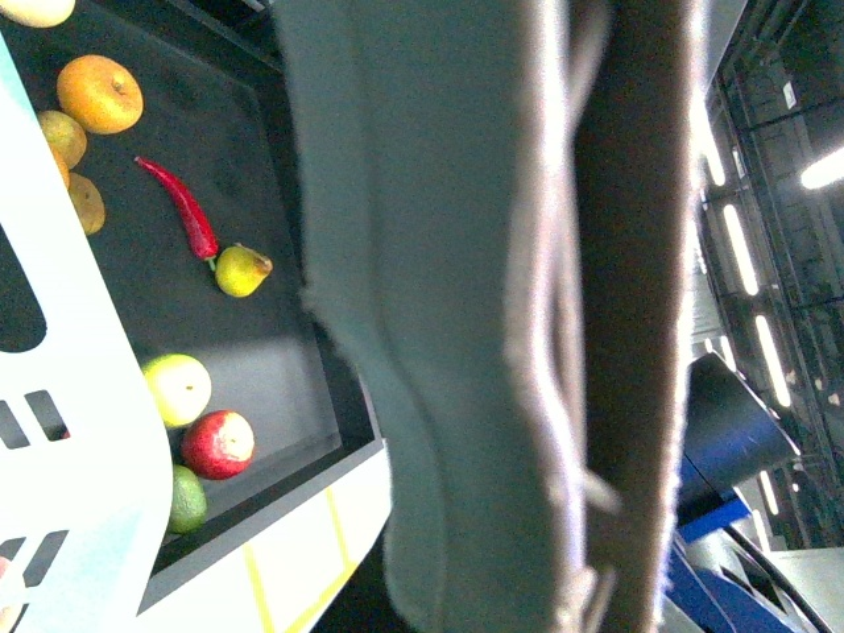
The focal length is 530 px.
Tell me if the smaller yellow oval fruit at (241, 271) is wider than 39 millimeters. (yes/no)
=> Yes
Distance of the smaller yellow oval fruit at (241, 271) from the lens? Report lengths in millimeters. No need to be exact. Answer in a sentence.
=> The camera sees the smaller yellow oval fruit at (241, 271) at a depth of 721 millimeters.
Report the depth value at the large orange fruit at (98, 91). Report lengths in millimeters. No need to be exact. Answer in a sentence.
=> Seen from the camera, the large orange fruit at (98, 91) lies at a depth of 556 millimeters.
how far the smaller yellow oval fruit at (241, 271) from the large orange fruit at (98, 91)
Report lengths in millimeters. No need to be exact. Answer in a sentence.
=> Going straight from the smaller yellow oval fruit at (241, 271) to the large orange fruit at (98, 91) covers 260 millimeters.
